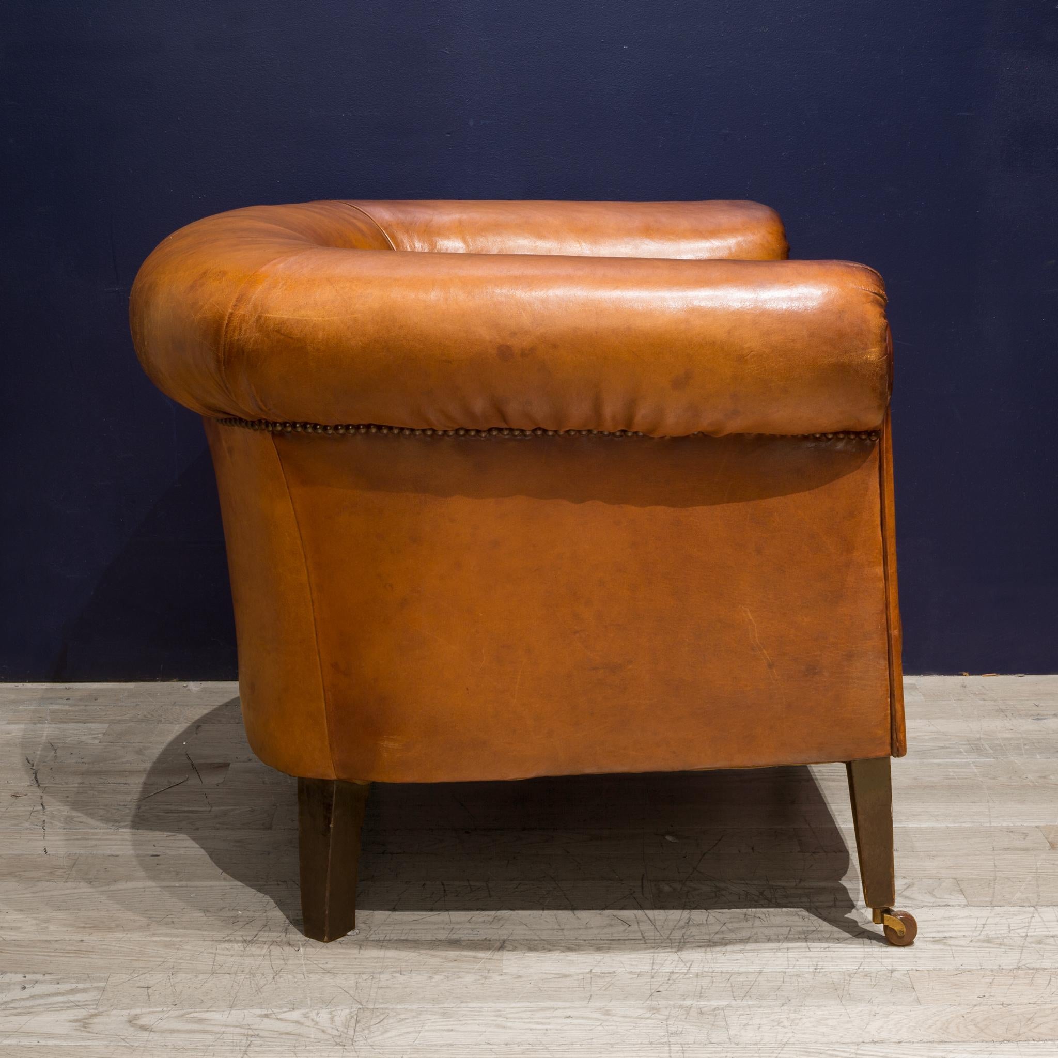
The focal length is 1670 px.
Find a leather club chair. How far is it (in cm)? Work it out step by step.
Location: (539, 497)
Opposite edges: (137, 349), (898, 624)
Span in the image = √((898 − 137)² + (624 − 349)²) = 809 px
Real span ≈ 85.1 cm
Distance from the camera = focal length × real span / span in the image = 1670 × 85.1 / 809 = 175.7 cm
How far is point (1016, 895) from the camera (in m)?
1.98
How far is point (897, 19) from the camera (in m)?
2.40
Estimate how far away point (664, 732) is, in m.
1.83
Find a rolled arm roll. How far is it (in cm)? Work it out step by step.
Location: (513, 340)
Opposite edges: (138, 324), (884, 356)
Span in the image = √((884 − 138)² + (356 − 324)²) = 747 px
Real span ≈ 73.2 cm
Distance from the camera = focal length × real span / span in the image = 1670 × 73.2 / 747 = 163.6 cm
